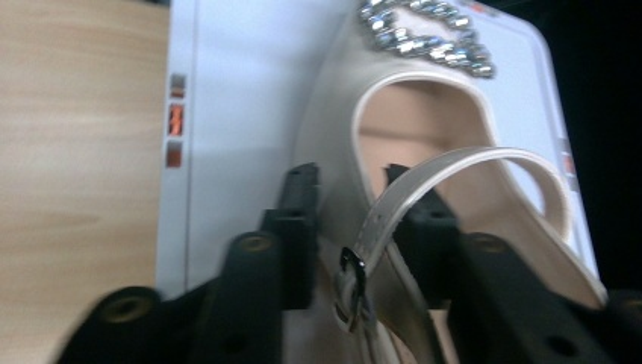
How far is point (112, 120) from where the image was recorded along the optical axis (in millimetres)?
267

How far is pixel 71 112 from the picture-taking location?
25.7cm

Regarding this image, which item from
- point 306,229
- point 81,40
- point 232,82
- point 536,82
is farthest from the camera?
point 81,40

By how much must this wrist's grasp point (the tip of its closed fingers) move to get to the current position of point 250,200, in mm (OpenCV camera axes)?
(-38, 0, 18)

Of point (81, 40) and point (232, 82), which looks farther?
point (81, 40)

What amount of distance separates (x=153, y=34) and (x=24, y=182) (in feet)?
0.526

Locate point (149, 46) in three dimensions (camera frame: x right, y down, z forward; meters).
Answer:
(-0.154, -0.122, 0.292)

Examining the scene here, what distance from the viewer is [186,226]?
0.390ft

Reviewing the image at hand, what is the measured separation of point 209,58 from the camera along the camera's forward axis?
13.3cm

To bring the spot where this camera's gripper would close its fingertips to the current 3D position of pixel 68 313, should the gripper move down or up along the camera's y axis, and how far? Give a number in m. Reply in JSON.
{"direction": "down", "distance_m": 0.084}

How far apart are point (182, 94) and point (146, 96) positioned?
190 mm

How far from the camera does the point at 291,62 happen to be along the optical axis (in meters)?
0.150

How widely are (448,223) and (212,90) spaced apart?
103mm

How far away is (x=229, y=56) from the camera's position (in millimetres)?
138

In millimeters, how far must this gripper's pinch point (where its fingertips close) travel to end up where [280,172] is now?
33

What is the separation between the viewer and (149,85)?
0.285 meters

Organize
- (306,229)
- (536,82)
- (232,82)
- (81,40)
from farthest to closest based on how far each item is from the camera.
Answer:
(81,40) → (536,82) → (232,82) → (306,229)

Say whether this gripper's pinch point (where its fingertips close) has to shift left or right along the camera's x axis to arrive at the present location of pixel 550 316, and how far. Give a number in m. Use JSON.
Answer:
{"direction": "right", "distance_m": 0.028}

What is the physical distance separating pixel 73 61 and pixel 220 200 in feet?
0.788

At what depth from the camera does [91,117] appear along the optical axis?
0.262 meters

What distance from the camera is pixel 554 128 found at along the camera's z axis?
0.217 metres

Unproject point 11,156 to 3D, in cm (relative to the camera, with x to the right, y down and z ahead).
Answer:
(-22.4, -1.8, 23.6)

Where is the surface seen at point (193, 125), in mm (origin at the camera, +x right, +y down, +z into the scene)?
(-49, -22, 126)

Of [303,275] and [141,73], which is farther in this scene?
[141,73]

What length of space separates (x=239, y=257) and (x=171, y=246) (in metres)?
0.060

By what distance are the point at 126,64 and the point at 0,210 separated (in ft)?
0.471

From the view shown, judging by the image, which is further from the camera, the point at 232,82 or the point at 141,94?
the point at 141,94
